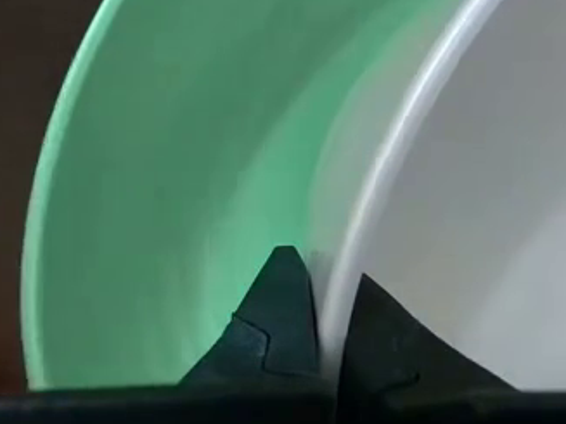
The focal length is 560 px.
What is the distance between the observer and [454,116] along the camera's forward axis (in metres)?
0.12

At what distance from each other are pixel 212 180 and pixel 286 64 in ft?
0.11

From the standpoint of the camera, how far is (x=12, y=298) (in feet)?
0.47

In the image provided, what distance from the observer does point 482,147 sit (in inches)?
5.20

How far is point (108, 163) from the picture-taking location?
104 millimetres

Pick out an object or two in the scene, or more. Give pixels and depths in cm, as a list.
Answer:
- green plate (179, 127): 11.6 cm

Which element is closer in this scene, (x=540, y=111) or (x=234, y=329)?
(x=234, y=329)

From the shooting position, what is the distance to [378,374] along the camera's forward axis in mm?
65

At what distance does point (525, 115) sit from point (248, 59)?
2.61 inches

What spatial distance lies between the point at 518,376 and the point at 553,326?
1.7 cm

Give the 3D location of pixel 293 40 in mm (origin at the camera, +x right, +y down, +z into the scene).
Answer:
(2, -40, 128)

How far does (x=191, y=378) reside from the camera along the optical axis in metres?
0.06

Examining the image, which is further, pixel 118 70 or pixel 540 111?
pixel 540 111

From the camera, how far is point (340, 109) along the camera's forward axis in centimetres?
14.5

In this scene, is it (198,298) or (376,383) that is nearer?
(376,383)

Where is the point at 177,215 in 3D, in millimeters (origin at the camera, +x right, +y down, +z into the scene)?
(-24, 1, 128)

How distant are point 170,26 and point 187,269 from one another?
0.201ft

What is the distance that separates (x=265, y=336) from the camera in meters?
0.07
